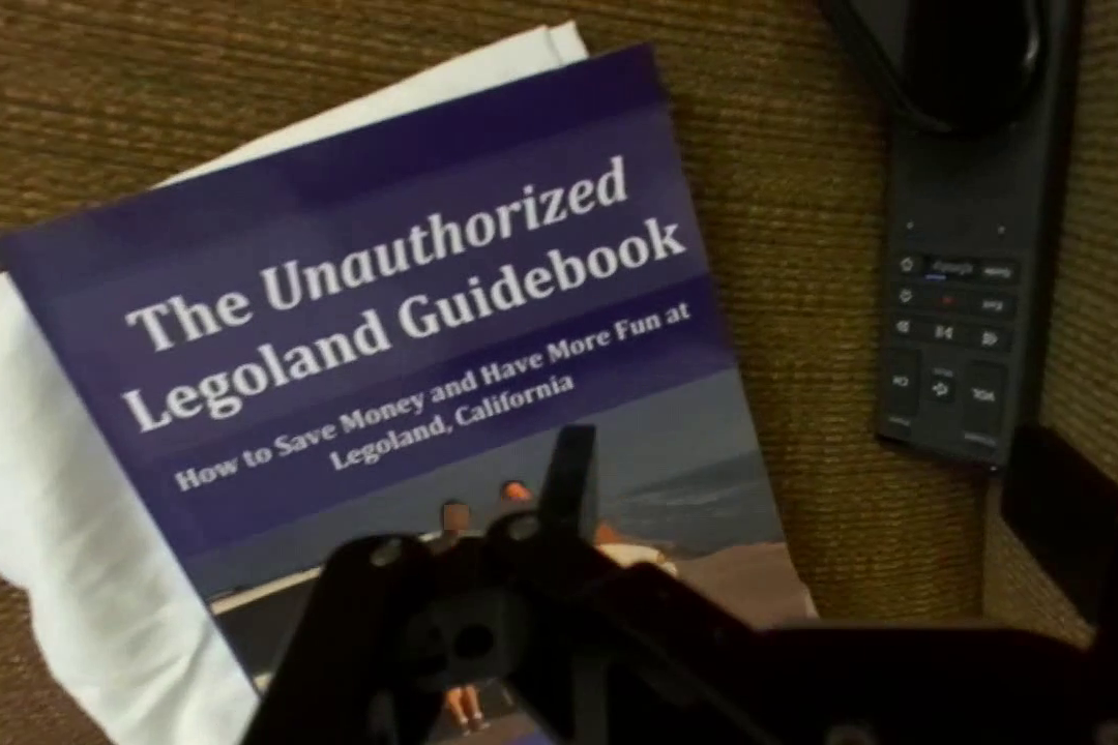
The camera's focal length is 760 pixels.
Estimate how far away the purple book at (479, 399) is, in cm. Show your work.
True span ≈ 15.4 cm
Edge pixels: (140, 495), (726, 330)
Apparent span = √((726 - 140)² + (495 - 330)²) = 609 px
Depth = focal length × true span / apparent span = 760 × 15.4 / 609 = 19.2 cm
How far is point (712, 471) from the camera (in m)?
0.22
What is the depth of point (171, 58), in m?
0.18
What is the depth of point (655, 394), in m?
0.21
